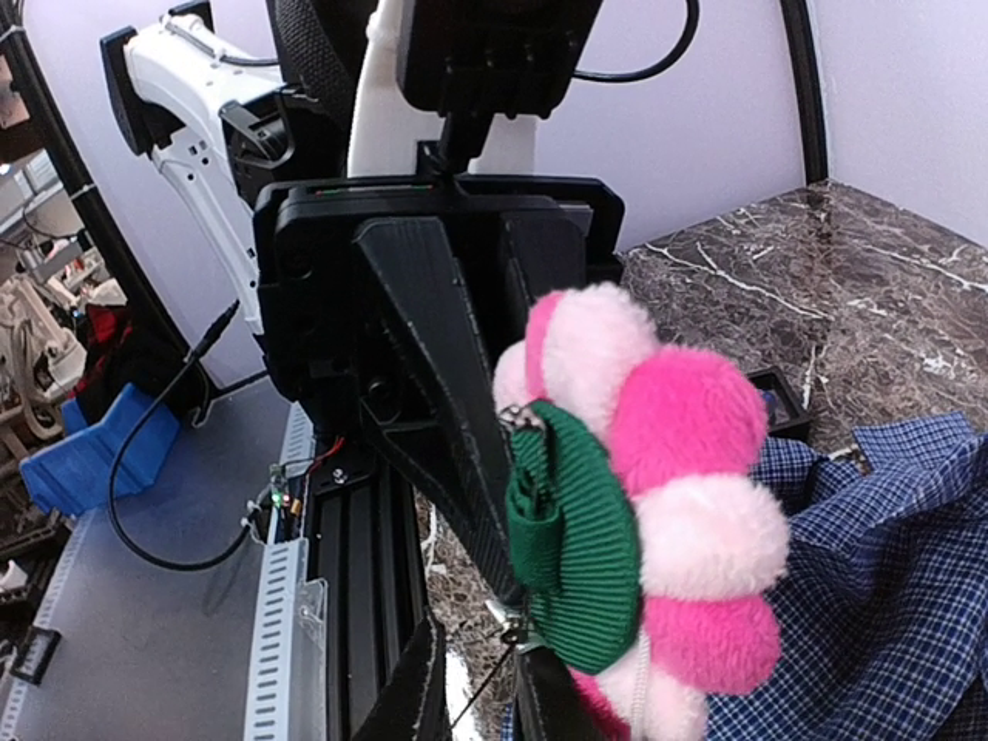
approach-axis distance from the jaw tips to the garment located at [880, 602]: 5.7cm.
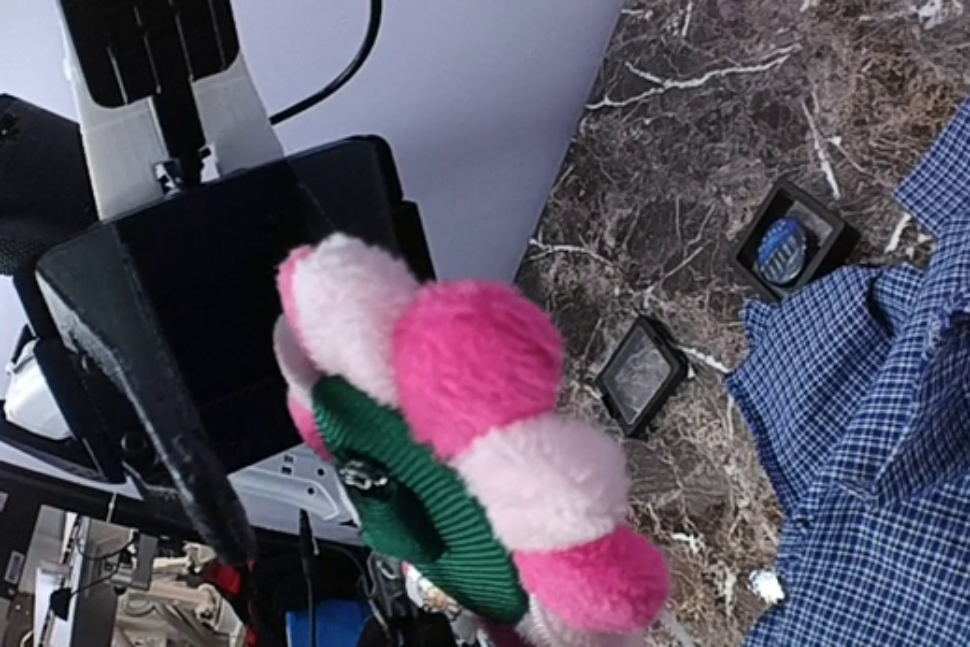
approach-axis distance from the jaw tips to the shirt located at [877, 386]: 12.3cm.
